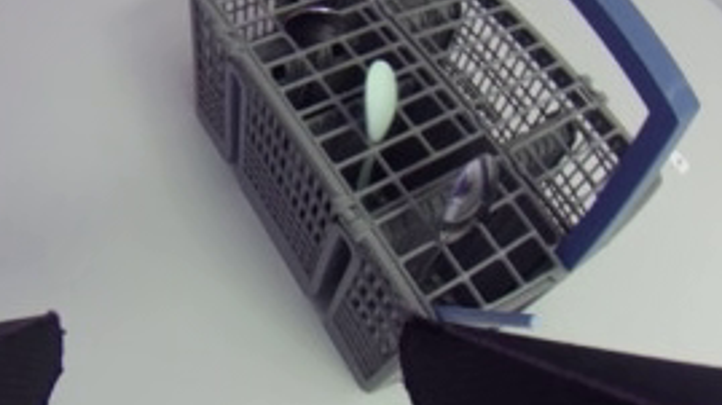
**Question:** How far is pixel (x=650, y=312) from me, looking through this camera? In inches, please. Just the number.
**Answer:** 14.8

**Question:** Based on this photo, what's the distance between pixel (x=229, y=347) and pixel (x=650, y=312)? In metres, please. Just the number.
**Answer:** 0.274

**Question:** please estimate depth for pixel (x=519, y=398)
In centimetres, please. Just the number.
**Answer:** 7.3

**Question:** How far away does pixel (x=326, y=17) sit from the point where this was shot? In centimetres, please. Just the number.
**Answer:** 26.5

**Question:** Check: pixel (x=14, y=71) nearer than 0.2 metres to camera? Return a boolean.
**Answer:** False

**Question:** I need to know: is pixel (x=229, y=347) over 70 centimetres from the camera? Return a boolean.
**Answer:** False

